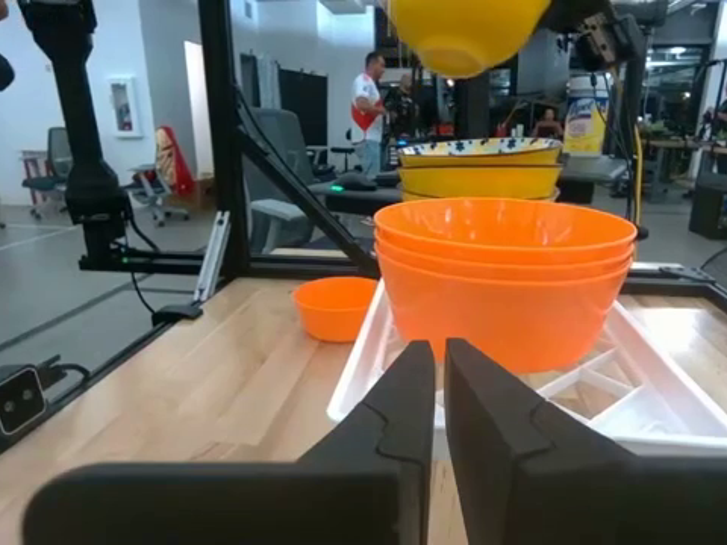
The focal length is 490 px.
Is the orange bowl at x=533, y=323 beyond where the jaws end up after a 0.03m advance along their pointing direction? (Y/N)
Y

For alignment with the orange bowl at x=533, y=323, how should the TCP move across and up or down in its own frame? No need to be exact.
Shift 4cm right and 3cm down.

